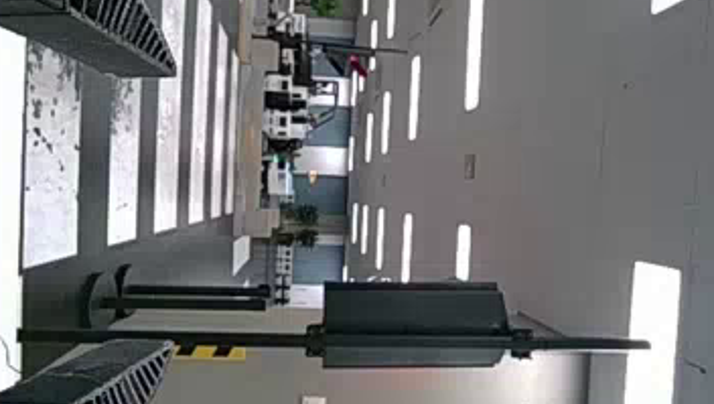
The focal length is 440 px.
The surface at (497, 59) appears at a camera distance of 3.81 metres.
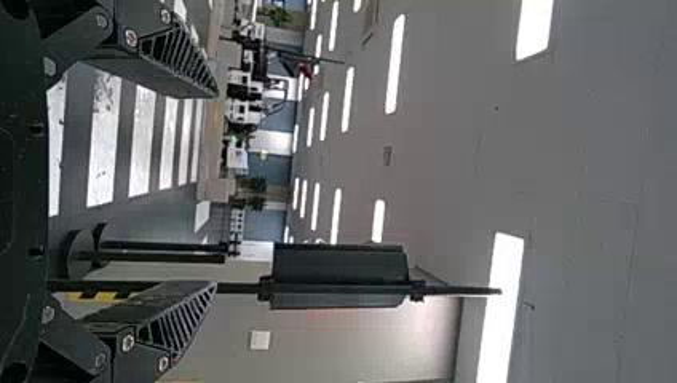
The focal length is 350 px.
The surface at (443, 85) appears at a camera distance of 3.23 metres.
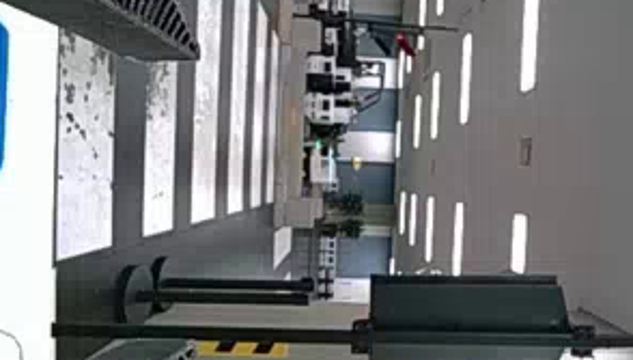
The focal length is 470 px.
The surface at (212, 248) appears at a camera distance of 3.71 metres.
